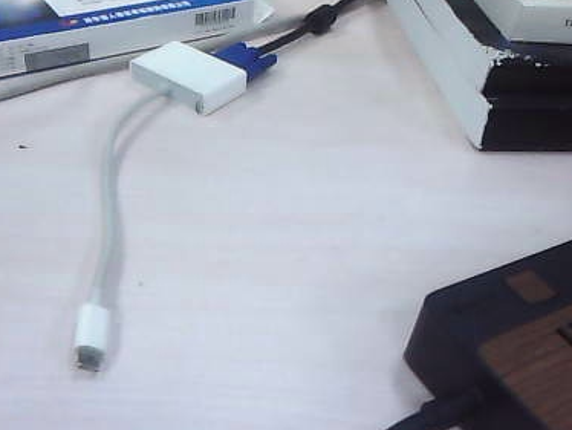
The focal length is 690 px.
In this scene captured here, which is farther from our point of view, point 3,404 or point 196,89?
point 196,89

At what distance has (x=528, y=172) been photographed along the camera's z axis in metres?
0.378

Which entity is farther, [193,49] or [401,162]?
[193,49]

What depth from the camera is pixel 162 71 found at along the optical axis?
400 mm

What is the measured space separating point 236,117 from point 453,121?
128mm

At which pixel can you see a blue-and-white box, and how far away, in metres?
(100,3), 0.445 metres

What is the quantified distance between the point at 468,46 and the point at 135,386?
26.6 centimetres

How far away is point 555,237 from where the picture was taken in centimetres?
33.7

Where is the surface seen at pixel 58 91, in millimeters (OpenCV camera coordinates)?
(-133, -73, 398)

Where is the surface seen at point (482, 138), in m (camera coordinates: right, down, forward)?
(0.106, -0.042, 0.383)

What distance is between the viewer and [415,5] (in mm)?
481

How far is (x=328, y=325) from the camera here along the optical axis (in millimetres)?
280

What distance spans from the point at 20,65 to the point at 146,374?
0.782ft

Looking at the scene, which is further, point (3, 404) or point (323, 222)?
point (323, 222)

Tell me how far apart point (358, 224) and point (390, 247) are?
0.020 metres

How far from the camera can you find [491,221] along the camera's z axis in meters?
0.342

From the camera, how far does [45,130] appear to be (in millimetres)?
365

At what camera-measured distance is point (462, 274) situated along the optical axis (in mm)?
310
